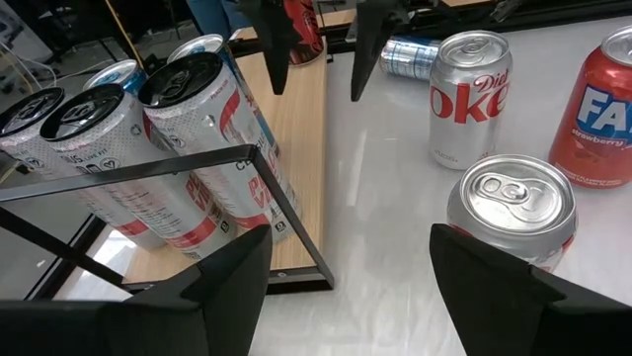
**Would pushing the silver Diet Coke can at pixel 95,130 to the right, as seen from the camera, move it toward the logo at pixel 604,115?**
yes

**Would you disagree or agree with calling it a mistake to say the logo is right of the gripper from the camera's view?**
disagree

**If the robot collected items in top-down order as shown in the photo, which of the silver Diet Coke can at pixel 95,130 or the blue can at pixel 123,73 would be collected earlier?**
the blue can

